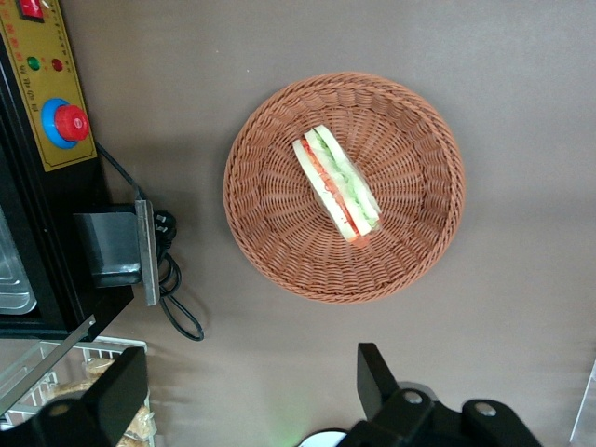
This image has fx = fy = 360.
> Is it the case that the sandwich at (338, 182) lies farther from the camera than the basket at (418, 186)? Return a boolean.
False
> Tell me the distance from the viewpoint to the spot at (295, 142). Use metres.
0.441 m.
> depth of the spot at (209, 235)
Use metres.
0.541 m.
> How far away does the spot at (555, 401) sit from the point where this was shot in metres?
0.591 m.
